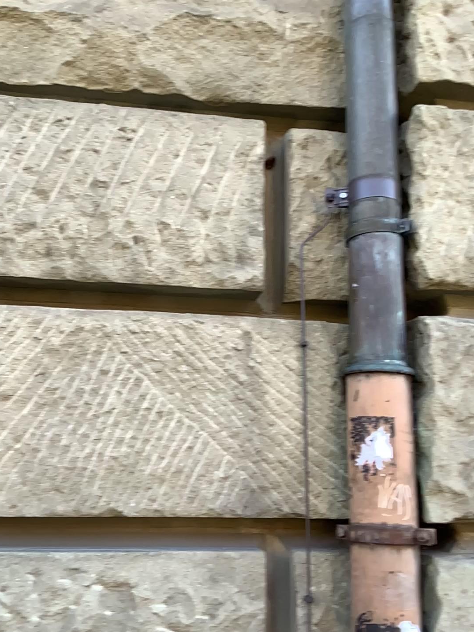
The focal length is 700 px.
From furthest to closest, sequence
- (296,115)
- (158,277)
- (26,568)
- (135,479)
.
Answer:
(296,115) > (158,277) > (135,479) > (26,568)

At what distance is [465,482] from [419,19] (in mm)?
1115

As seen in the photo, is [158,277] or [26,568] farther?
[158,277]

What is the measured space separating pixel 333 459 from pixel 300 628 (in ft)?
1.17

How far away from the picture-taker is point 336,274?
1681 mm

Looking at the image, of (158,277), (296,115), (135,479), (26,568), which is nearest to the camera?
(26,568)

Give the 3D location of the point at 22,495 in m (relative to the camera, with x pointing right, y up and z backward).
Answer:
(-0.44, -0.37, -1.43)

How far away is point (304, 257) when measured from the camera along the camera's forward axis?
1.71 meters

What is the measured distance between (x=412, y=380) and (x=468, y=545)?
1.16ft

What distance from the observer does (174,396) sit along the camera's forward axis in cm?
153

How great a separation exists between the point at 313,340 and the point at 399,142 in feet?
1.66

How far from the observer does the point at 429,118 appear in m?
1.65

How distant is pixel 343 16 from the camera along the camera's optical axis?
1.83 metres

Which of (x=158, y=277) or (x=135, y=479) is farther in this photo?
(x=158, y=277)

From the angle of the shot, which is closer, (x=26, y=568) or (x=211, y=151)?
(x=26, y=568)

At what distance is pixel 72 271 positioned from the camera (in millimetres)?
1542

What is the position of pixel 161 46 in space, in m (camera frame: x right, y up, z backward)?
(-0.19, 0.68, -1.74)

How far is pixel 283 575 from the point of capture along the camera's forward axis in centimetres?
154

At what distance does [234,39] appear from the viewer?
1.80 m

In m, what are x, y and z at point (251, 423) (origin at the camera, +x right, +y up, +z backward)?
(0.03, -0.24, -1.55)

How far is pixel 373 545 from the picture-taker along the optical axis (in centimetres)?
141

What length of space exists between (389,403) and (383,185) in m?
0.49

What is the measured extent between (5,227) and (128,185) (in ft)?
0.95
